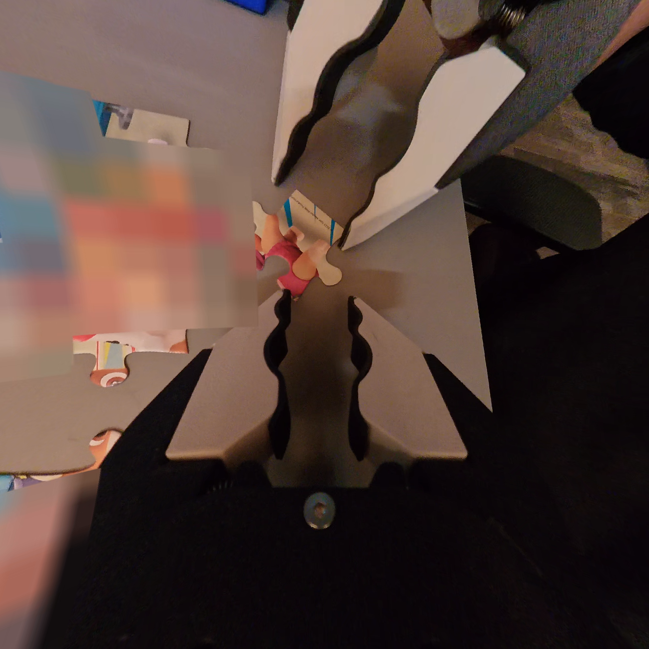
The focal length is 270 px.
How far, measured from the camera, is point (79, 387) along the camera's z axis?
4.65 inches

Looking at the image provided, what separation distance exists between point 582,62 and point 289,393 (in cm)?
16.1

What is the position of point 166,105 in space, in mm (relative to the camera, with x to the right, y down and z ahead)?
(-89, -122, 152)

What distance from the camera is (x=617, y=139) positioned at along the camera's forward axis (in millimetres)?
199

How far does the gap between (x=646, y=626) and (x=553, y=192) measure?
38.4cm

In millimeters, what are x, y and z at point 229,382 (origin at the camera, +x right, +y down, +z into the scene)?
(-29, 17, 82)

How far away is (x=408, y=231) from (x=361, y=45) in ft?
0.341

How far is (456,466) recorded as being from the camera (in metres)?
0.061

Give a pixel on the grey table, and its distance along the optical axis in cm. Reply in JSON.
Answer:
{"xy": [414, 288], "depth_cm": 18.1}

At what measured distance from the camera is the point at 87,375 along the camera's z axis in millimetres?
120

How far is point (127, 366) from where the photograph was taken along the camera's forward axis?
0.410 feet

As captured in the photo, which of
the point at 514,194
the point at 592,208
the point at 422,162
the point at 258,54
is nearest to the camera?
the point at 422,162

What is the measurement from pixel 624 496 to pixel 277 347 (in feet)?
0.589

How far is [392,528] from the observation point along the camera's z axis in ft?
0.157

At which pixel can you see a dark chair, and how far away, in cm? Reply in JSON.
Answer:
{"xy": [533, 203], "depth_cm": 31.7}

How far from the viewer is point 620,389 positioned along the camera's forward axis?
0.142 meters

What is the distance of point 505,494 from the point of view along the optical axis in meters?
0.056

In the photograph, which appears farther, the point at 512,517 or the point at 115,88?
the point at 115,88

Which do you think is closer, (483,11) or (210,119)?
(483,11)
